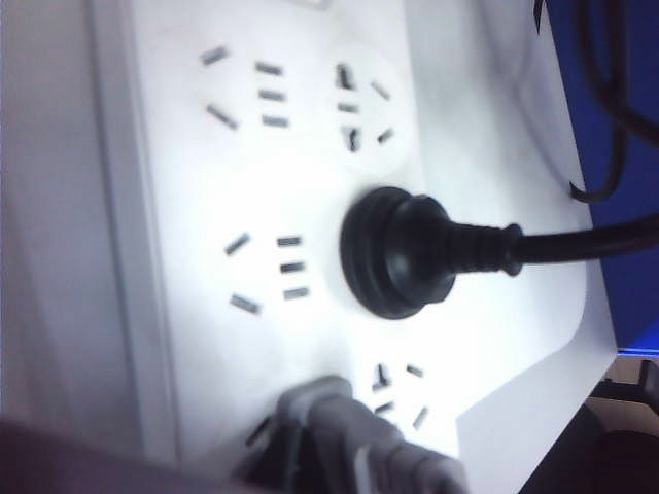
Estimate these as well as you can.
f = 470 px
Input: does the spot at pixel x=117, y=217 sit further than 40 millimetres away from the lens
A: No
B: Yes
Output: B
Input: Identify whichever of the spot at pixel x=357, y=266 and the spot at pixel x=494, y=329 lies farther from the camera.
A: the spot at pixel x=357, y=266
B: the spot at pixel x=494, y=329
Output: B
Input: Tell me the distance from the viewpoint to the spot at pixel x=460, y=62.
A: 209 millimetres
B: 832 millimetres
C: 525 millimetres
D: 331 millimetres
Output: A
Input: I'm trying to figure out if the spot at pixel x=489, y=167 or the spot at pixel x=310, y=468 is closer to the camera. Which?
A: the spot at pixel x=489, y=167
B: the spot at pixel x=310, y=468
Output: B
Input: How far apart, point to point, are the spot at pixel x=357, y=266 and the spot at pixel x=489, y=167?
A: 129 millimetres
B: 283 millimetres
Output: A
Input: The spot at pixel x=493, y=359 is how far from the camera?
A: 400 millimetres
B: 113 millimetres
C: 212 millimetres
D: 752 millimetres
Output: C
